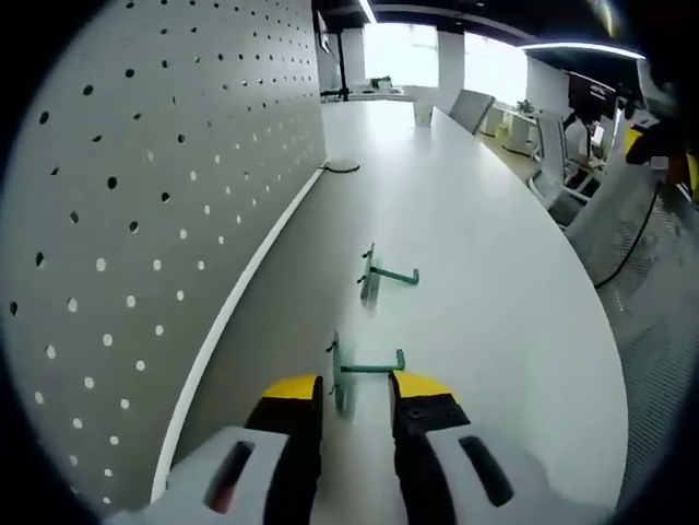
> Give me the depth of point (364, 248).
The depth is 20.1 cm.
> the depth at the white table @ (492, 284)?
The camera is 16.3 cm from the white table @ (492, 284).
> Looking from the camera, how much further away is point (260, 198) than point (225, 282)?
My estimate is 3.5 cm.
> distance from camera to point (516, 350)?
About 12.1 cm.
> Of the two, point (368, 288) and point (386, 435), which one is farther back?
Point (368, 288) is farther.
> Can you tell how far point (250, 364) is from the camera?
Somewhere near 12.9 cm.
